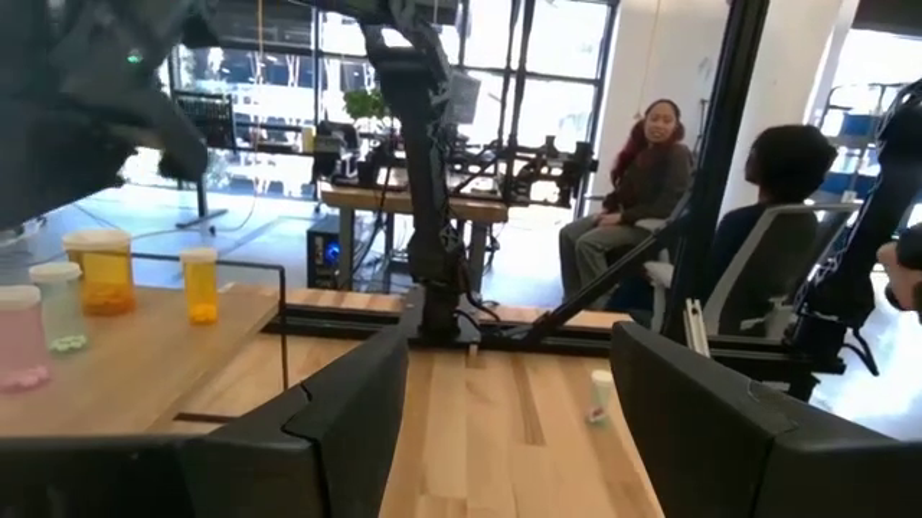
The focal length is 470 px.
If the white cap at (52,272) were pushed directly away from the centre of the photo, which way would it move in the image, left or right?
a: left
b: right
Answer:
a
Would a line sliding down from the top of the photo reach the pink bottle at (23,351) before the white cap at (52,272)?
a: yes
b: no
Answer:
b
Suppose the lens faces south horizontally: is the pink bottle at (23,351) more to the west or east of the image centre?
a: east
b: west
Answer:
a
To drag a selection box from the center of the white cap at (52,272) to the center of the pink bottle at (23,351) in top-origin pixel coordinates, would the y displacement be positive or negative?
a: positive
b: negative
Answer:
a
